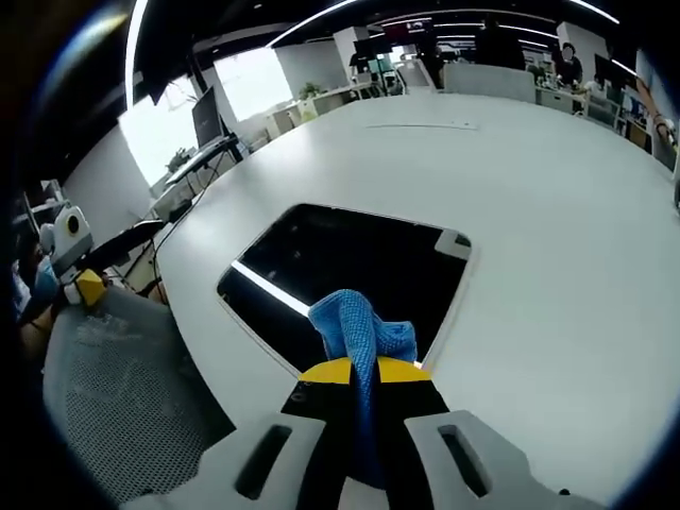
1. Which is nearer to the camera, would you say: the spot at <222, 167> or the spot at <294, 94>?
The spot at <222, 167>.
2. Which is nearer to the camera, would you say: the cleaning cloth at <359, 327> or the spot at <454, 194>?
The cleaning cloth at <359, 327>.
3. Which is nearer to the camera, would you say: the spot at <469, 285> or the spot at <541, 207>?
The spot at <469, 285>.
4. Which is nearer to the camera, would you say: the spot at <391, 332> or the spot at <354, 81>?
The spot at <391, 332>.
5. How far is the cleaning cloth at <359, 327> from the spot at <391, 332>? Answer in cm.
1.9 cm.
